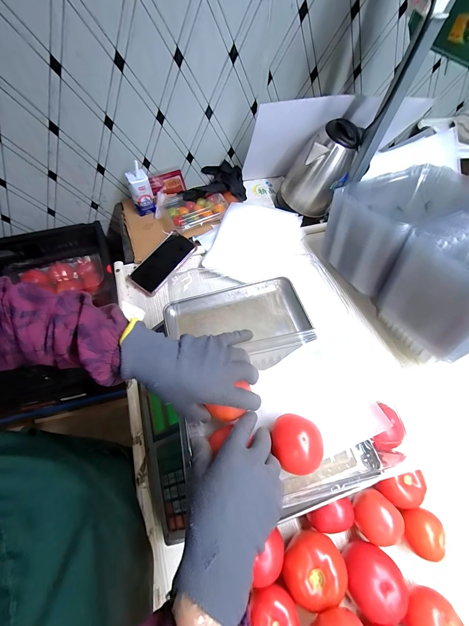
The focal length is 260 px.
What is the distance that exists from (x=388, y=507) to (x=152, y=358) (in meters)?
0.399

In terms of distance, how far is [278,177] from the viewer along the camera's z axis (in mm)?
805

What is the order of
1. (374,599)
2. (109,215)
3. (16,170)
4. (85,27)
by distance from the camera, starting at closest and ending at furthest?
(374,599), (85,27), (16,170), (109,215)

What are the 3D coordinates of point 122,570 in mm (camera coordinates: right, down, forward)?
(-101, 231, 231)

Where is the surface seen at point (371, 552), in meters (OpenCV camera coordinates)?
(0.191, 0.335, 0.358)

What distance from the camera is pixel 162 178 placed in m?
0.719

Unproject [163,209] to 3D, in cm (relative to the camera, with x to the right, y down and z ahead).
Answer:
(-19.6, -28.3, 70.4)

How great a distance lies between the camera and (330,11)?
0.526m

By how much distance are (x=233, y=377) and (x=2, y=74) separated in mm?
725

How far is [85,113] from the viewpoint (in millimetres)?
565

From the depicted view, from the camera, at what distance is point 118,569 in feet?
0.734

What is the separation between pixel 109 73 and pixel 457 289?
2.498ft

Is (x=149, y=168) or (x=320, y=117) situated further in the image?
(x=149, y=168)

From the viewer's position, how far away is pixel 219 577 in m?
0.195

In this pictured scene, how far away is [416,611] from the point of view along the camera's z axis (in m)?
0.327

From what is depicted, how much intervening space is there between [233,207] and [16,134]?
50.5 cm

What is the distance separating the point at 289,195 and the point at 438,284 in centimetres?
44.8

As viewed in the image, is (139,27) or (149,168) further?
(149,168)

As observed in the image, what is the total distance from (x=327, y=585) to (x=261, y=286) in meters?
0.426

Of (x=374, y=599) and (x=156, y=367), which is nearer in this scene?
(x=156, y=367)

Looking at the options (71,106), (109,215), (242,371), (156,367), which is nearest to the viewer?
(156,367)

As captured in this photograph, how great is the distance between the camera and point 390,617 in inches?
12.73

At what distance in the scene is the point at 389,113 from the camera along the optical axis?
502 mm
